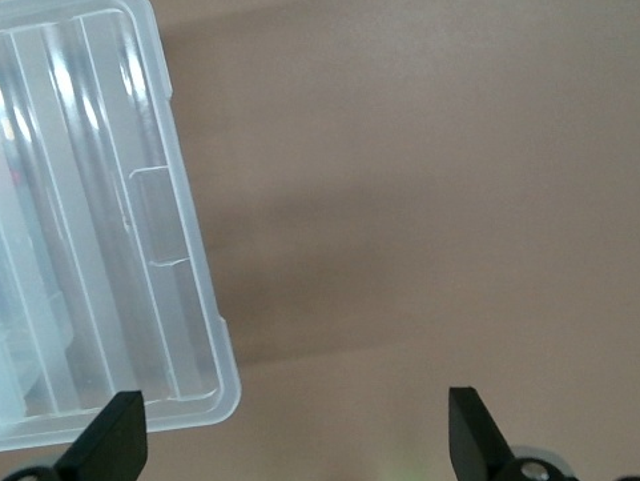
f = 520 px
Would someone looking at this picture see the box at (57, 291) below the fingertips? No.
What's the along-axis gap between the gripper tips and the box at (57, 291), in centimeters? Close to 31.1 cm.
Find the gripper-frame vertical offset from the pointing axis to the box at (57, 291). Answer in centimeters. You'd move 5.2 cm down.
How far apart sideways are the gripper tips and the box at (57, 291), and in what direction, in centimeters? Roughly 24.1 cm left for the box at (57, 291).
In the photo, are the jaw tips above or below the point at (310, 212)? In the photo, the jaw tips are below the point at (310, 212).
